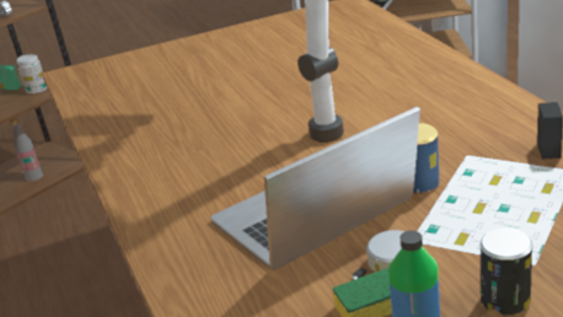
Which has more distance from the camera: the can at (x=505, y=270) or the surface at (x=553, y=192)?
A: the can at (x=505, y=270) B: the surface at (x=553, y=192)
B
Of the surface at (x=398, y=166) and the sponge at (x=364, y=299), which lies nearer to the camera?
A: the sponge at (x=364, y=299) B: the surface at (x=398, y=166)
A
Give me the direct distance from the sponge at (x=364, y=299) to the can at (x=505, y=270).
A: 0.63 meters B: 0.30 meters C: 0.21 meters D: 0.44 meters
C
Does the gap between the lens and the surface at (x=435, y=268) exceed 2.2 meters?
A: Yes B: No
B
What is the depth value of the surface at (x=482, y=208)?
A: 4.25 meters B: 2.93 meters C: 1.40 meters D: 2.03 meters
C
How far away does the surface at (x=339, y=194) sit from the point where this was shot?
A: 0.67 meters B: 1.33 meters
B
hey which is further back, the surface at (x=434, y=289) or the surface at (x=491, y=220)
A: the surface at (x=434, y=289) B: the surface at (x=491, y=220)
B
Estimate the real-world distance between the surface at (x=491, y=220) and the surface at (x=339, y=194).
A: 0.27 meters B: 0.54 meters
A
